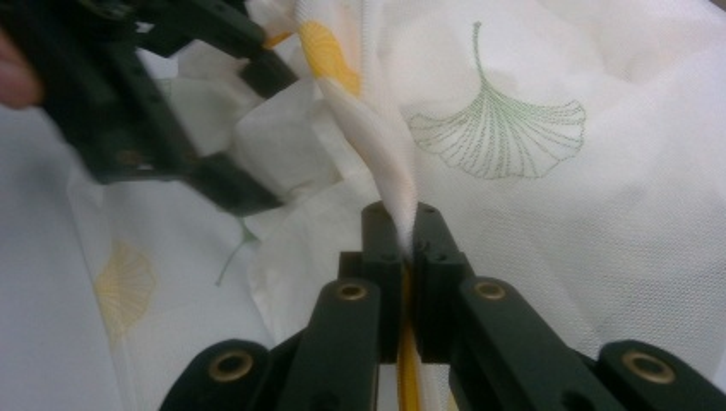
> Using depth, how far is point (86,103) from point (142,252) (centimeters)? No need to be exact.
About 10 centimeters apart.
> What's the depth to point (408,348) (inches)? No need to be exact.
3 inches.
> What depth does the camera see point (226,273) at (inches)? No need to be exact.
That's 8 inches.
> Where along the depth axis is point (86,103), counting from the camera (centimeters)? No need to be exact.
Depth: 12 centimeters.
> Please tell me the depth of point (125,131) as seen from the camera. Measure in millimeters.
Looks like 131 millimeters.
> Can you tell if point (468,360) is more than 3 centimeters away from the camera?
yes
